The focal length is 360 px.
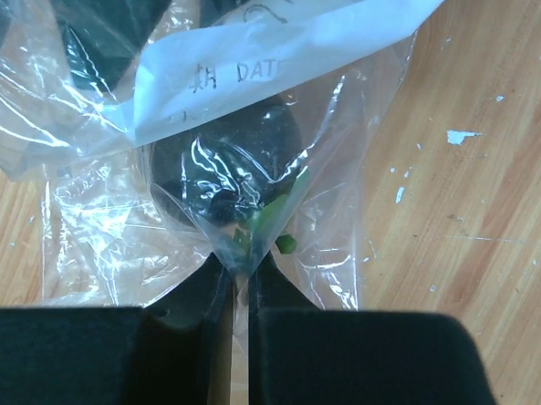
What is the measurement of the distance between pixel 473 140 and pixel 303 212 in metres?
0.10

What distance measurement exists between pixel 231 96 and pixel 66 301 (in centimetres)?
14.7

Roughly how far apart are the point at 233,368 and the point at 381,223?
0.12 metres

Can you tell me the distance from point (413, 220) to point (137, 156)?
14.4 centimetres

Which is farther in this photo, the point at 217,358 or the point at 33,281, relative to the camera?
the point at 33,281

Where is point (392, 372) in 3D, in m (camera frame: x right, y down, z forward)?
(0.010, 0.014, 0.030)

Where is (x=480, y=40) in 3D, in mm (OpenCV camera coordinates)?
(106, -81, 179)

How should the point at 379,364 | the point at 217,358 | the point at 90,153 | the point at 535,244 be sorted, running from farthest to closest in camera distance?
the point at 535,244, the point at 90,153, the point at 217,358, the point at 379,364

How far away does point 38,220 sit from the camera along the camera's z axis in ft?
0.58

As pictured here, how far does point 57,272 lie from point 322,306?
14.0 cm

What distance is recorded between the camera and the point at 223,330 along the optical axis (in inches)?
3.15

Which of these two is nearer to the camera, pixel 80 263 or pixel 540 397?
pixel 80 263

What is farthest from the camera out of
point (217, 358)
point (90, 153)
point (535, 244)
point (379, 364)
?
point (535, 244)

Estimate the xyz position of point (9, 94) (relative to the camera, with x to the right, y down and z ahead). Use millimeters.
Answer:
(-128, -53, 168)

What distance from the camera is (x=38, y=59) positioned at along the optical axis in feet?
0.54

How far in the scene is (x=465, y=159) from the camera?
0.608 feet

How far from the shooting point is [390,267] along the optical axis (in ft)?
0.62

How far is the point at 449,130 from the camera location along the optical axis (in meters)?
0.18

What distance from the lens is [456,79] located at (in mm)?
181

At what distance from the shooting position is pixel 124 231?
0.18m

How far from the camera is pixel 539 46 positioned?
0.595 ft

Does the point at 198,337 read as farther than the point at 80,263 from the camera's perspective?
No

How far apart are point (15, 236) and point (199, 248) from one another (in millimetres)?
95
